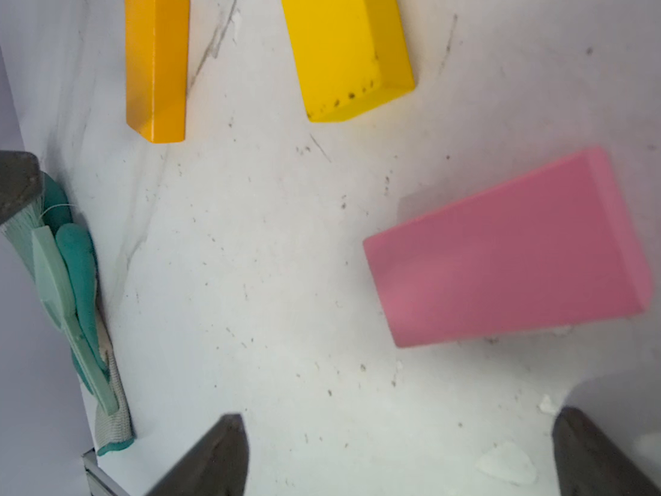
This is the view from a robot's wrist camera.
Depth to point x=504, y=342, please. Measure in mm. approx. 103 mm
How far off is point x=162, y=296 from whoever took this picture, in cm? approx. 27.0 cm
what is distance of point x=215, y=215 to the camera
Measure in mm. approx. 199 mm
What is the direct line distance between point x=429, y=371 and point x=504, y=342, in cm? approx. 2.9 cm
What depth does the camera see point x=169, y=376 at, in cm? approx. 28.7 cm
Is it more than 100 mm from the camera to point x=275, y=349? yep
